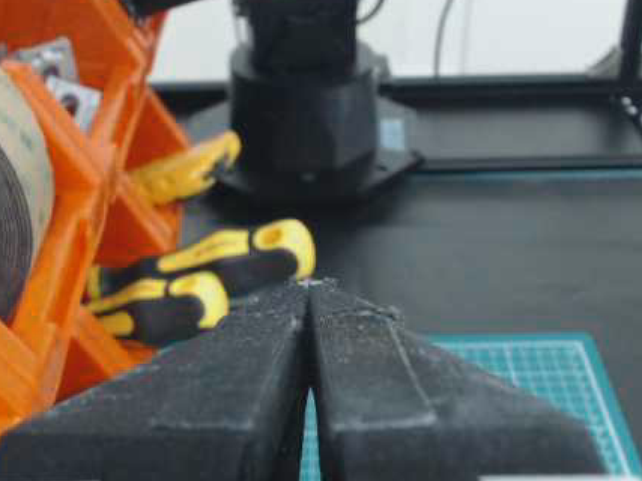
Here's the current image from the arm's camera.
**Question:** Report the depth value at the point at (453, 155). I need it in meters. Digits only.
**Answer:** 0.799

**Question:** what depth is the point at (602, 119) at
I need it in meters. Digits only.
**Answer:** 0.858

**Question:** Is the point at (217, 124) or is the screwdrivers at (202, 283) the farther one from the camera?
**Answer:** point at (217, 124)

**Question:** Which one is less deep in the scene, the point at (514, 340) or the point at (331, 193)?
**Answer:** point at (514, 340)

